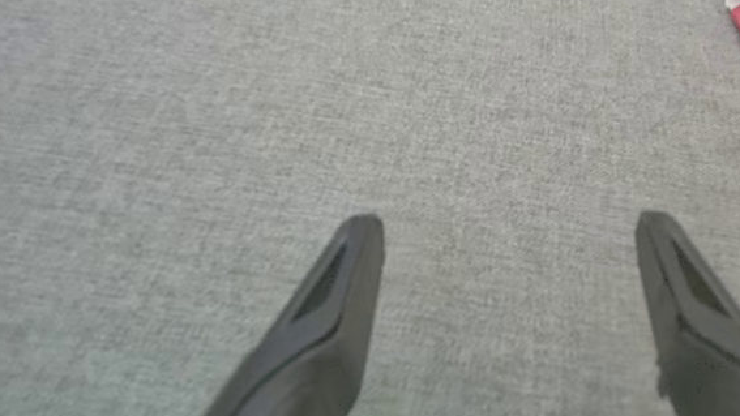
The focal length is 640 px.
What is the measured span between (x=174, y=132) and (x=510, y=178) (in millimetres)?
74

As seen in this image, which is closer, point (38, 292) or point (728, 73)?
point (38, 292)

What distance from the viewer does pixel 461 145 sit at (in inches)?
5.70

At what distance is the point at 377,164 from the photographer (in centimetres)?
14.2

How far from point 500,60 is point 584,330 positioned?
7.9cm

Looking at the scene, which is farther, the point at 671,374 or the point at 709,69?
the point at 709,69

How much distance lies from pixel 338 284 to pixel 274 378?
1.6 cm

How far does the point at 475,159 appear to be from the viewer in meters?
0.142

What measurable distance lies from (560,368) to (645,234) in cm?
3.2

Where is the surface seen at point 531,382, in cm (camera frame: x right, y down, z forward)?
(2.8, 3.1, 11.1)

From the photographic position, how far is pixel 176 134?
0.148 metres

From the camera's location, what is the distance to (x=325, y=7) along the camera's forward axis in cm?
17.8

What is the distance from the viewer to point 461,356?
11.5cm

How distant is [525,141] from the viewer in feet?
0.476

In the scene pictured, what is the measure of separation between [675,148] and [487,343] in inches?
2.76

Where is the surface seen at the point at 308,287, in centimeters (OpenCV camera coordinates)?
(-0.8, 1.1, 9.0)

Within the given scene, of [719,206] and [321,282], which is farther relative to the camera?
[719,206]

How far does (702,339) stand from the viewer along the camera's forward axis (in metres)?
0.073

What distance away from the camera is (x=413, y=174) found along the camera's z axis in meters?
0.140

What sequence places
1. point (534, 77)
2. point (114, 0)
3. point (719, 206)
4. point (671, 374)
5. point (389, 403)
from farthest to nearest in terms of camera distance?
point (114, 0)
point (534, 77)
point (719, 206)
point (389, 403)
point (671, 374)

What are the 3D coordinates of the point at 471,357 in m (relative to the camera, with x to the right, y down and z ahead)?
(0.018, 0.027, 0.115)

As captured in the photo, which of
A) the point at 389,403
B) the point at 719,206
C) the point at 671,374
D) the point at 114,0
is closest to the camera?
the point at 671,374

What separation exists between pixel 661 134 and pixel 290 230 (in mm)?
89
